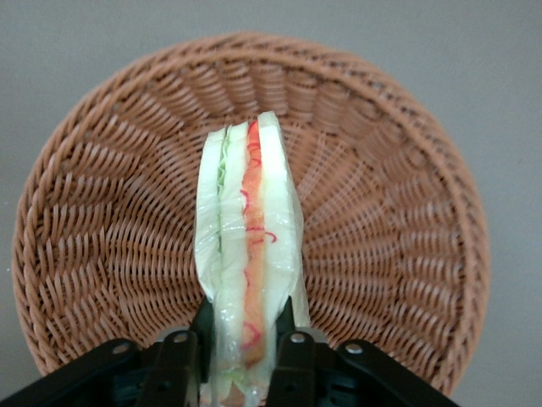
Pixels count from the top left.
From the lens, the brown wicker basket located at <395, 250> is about 24 centimeters away.
